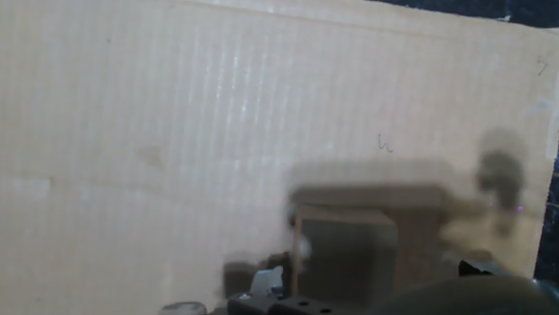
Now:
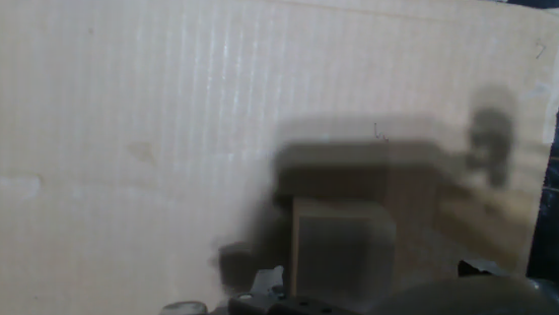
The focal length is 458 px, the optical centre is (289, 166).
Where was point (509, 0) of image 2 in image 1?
[511, 19]
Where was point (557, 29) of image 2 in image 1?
[558, 48]
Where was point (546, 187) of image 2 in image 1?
[550, 203]
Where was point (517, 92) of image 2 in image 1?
[520, 108]
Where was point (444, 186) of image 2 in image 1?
[448, 199]
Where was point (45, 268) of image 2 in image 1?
[50, 270]
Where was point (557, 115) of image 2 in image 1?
out of view
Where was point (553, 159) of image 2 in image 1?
[556, 175]
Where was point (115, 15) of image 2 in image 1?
[132, 25]
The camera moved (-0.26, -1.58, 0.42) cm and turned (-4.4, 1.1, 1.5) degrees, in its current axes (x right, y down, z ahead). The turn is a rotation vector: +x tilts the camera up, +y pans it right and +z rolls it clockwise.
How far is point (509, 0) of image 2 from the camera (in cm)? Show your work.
Match in image 1: (511, 19)
Lens distortion: small
Corrected for the turn = (511, 19) rotated by (4.4, -1.1, -1.5) degrees = (502, -25)
Shift in y = -25 - 0 = -25 px
Pixels from centre = -25 - 166 = -191 px
Depth = (focal length * move down - pixels from centre * move ahead) / shift = (458 * (-1.58) - (-191) * 0.42) / (-25) = (-723.64 - (-80.22)) / (-25) = -643.42 / (-25) = 25.7 cm
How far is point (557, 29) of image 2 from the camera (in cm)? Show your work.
Match in image 1: (558, 48)
Lens distortion: small
Corrected for the turn = (558, 48) rotated by (4.4, -1.1, -1.5) degrees = (549, 4)
Shift in y = 4 - 29 = -25 px
Pixels from centre = 4 - 166 = -162 px
Depth = (focal length * move down - pixels from centre * move ahead) / shift = (458 * (-1.58) - (-162) * 0.42) / (-25) = (-723.64 - (-68.04)) / (-25) = -655.6 / (-25) = 26.2 cm
